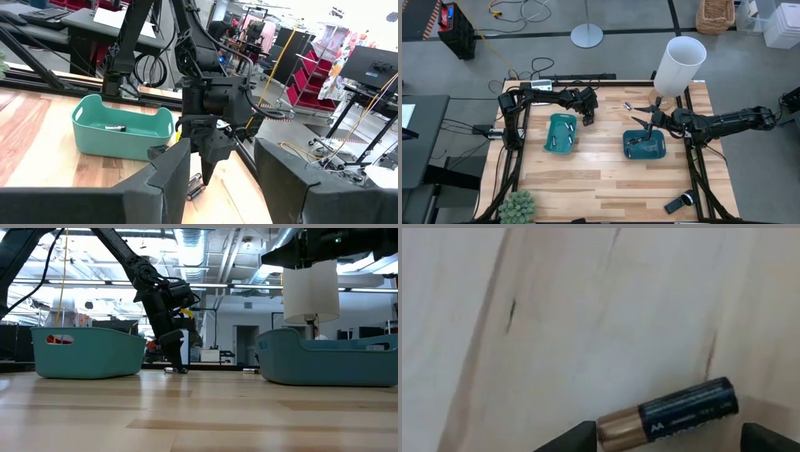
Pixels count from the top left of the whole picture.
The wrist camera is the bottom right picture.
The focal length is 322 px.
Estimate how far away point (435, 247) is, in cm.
13.7
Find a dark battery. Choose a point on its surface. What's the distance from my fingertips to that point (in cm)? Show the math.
Where the fingertips would meet: at (671, 437), depth ≈ 11.0 cm
Dark battery: at (667, 413), depth ≈ 11.0 cm
Ahead = object depth − fingertip depth = 11.0 − 11.0 = 0.0 cm
Right of the fingertips ≈ -0.1 cm
Down from the fingertips ≈ -0.8 cm
Total distance = √(ahead² + right² + down²) = √(0.0² + (-0.1)² + (-0.8)²) = 0.8 cm
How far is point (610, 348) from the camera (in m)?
0.128
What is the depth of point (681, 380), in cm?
12.5
